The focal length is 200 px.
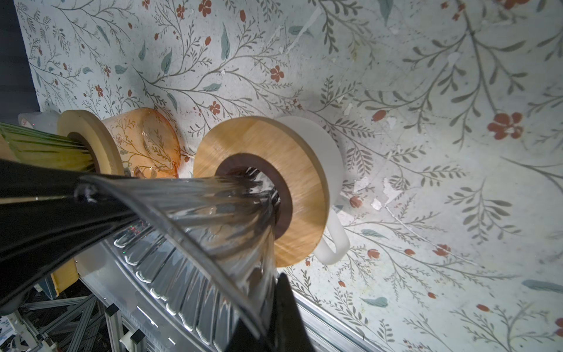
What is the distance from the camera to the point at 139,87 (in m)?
0.29

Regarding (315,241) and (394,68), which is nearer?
(315,241)

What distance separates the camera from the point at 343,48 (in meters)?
0.17

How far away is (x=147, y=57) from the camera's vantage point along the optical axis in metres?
0.27

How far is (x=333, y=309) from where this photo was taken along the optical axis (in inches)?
9.91

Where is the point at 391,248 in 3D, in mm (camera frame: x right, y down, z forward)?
(120, 73, 198)

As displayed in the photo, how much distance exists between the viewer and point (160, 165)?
278 mm

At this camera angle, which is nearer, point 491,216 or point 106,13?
point 491,216

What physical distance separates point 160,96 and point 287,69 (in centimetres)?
19.0

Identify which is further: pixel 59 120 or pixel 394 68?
pixel 59 120

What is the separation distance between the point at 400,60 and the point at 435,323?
0.782ft

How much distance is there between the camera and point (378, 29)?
0.501 feet

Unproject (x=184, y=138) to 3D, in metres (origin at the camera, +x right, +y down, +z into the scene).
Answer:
(-0.123, -0.044, 0.279)

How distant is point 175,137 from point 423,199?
297mm

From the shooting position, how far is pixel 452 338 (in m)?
0.20

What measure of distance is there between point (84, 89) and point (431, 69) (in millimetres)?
500

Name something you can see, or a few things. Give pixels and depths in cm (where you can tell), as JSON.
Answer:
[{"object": "orange glass jug", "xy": [145, 140]}, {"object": "wooden collar", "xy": [304, 170], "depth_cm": 10.8}, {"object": "white mug", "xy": [327, 148]}]

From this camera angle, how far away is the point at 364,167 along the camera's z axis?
0.19m
